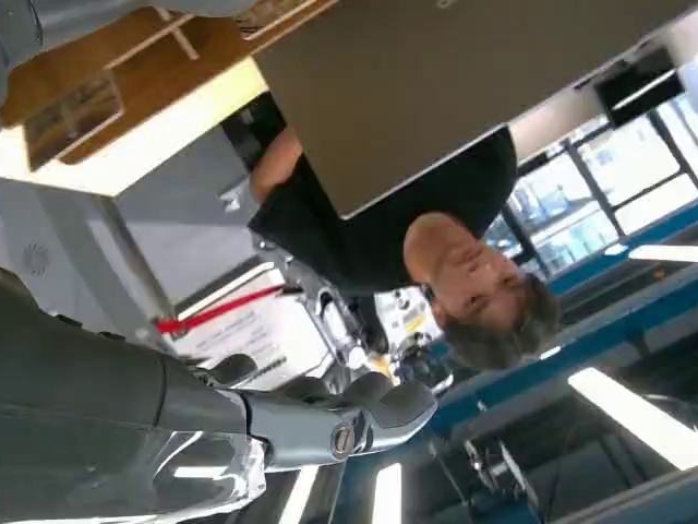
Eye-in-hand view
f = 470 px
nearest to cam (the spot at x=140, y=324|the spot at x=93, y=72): spot at x=93, y=72
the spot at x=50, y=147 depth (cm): 22.5
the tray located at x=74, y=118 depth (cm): 22.9
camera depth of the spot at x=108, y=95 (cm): 23.0
